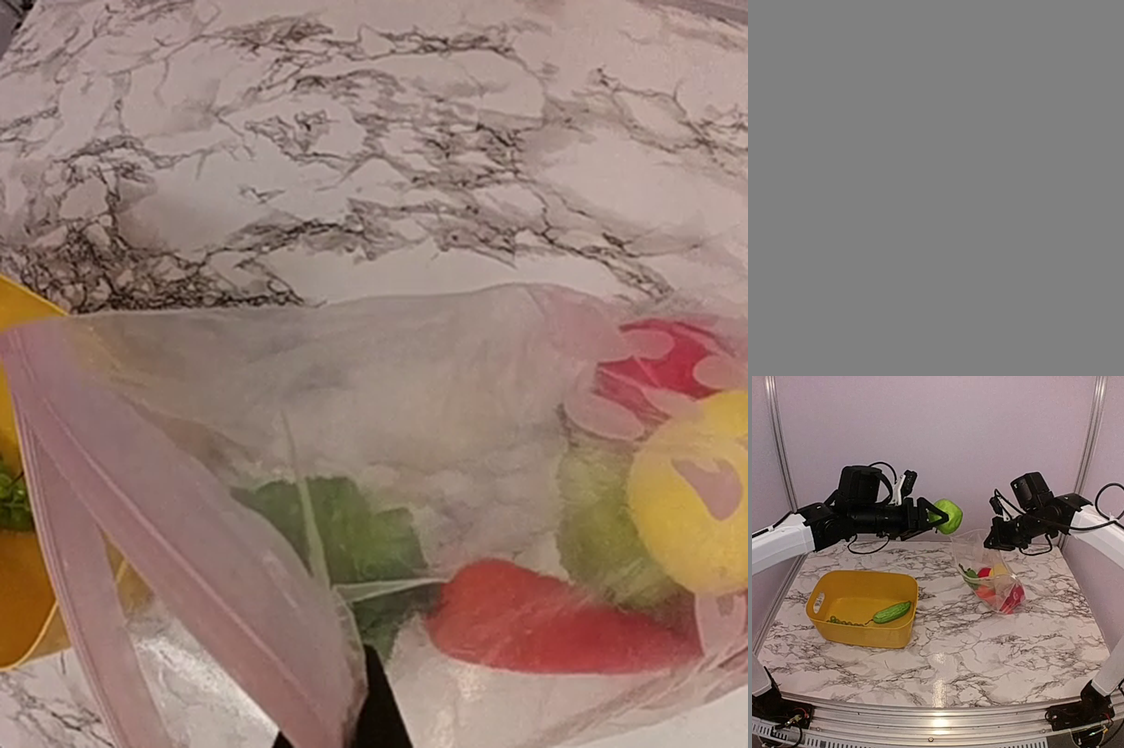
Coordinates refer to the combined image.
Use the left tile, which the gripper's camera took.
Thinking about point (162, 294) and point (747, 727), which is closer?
point (747, 727)

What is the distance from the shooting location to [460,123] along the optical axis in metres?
0.40

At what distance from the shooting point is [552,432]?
13.06 inches

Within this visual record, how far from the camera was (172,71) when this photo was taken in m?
0.49

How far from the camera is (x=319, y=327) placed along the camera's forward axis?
390 mm

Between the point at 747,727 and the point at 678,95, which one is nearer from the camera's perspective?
the point at 747,727

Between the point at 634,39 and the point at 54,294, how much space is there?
0.48m

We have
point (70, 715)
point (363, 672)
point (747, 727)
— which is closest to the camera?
point (363, 672)

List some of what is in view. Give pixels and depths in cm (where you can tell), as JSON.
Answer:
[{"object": "orange-red carrot", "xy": [560, 620]}, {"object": "yellow lemon", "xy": [720, 490]}, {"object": "bag", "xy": [486, 475]}, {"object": "red fruit", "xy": [671, 363], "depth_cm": 31.9}, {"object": "pinkish zipper", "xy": [180, 566]}]

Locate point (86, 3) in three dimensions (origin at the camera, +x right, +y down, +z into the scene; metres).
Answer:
(-0.305, -0.402, 0.560)

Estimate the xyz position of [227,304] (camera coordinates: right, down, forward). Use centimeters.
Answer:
(-9.8, -4.6, 41.6)

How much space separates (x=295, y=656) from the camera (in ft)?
0.26

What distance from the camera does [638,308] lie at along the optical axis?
33.9 cm

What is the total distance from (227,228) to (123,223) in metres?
0.10

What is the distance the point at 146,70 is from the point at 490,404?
41.8cm

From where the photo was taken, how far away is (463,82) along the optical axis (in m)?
0.40

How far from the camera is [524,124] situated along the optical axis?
381mm

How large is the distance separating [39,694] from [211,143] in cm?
44.6
